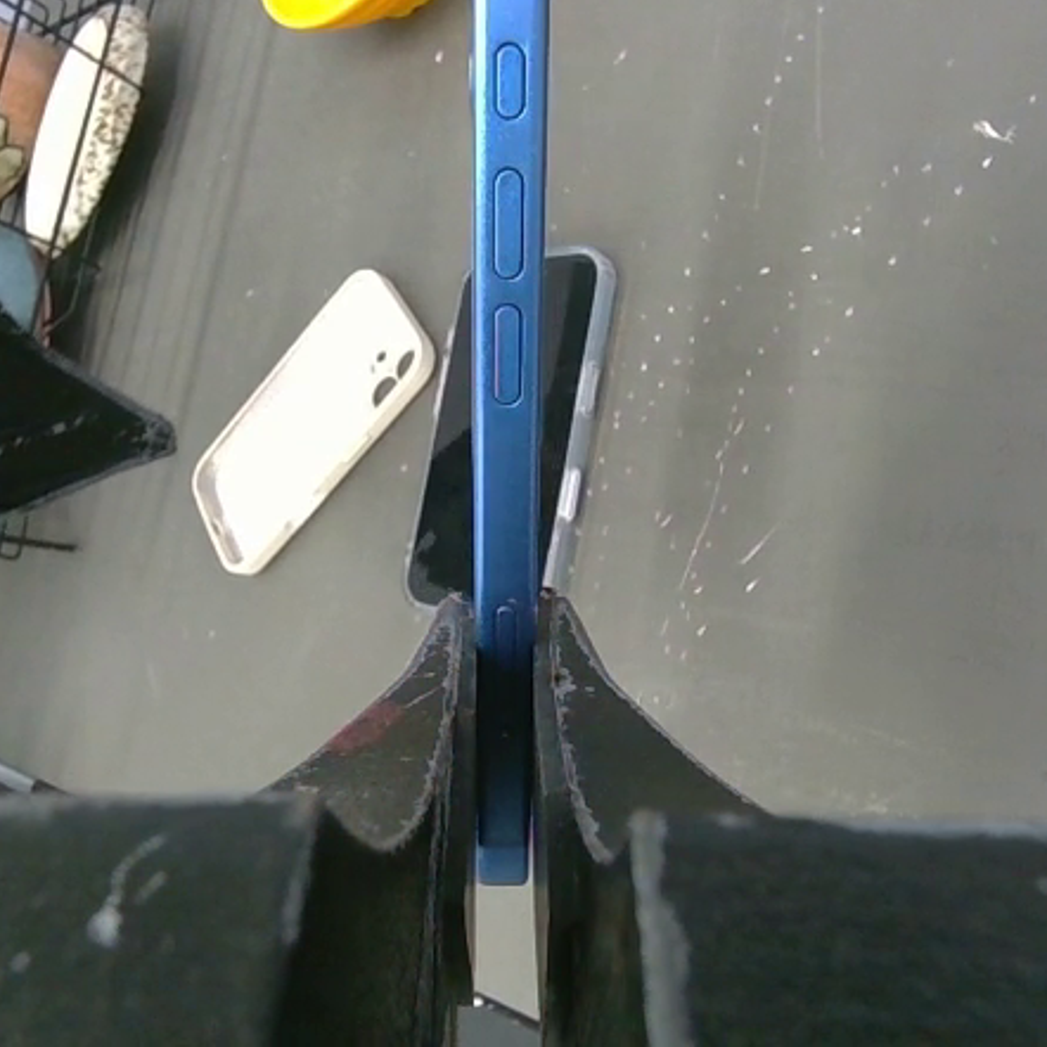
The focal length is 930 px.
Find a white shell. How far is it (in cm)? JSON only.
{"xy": [93, 88], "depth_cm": 56.1}
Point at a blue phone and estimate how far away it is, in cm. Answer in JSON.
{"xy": [498, 354], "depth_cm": 10.4}
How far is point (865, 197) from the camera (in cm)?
31.3
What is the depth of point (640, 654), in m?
0.326
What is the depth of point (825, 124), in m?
0.328
